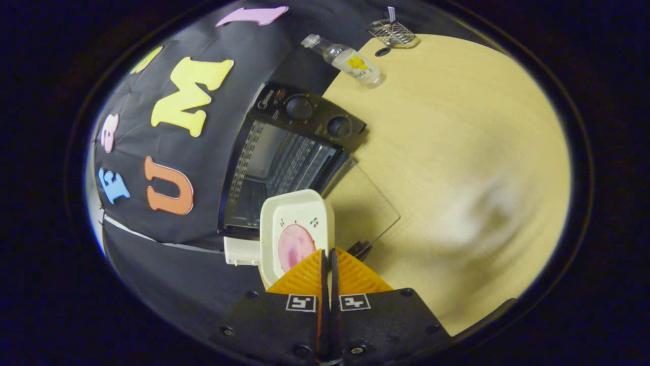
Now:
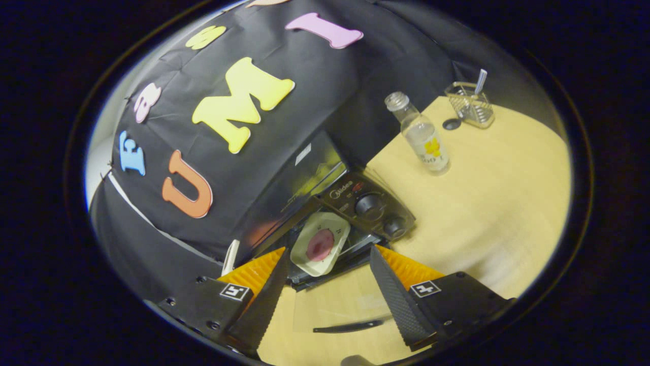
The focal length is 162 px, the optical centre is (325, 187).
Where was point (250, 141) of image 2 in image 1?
[207, 120]
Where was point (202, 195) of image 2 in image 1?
[182, 187]
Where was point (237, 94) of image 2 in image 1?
[184, 87]
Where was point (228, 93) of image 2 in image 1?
[176, 90]
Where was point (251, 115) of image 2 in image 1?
[201, 99]
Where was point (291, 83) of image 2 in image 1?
[230, 62]
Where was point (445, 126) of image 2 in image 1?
[377, 54]
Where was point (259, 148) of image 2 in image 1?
[217, 123]
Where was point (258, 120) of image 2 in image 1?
[209, 100]
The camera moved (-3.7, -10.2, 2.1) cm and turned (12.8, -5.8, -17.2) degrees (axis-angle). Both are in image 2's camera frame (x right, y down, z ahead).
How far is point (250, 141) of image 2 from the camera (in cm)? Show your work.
In image 1: (207, 120)
Lens distortion: too large to triangulate
Depth ≈ 50.9 cm
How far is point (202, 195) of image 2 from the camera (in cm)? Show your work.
In image 1: (182, 187)
Lens distortion: too large to triangulate
Depth ≈ 57.0 cm
